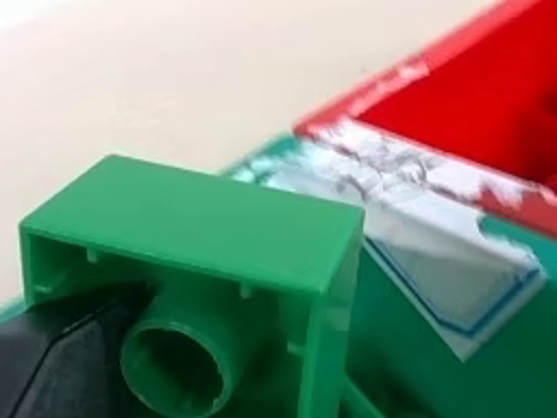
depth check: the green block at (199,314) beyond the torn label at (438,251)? No
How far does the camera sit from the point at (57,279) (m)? 0.099 meters
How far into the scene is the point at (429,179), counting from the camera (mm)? 189 millimeters
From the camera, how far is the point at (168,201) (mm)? 104 millimeters
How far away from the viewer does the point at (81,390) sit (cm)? 8.2 centimeters
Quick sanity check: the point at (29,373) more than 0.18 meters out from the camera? No
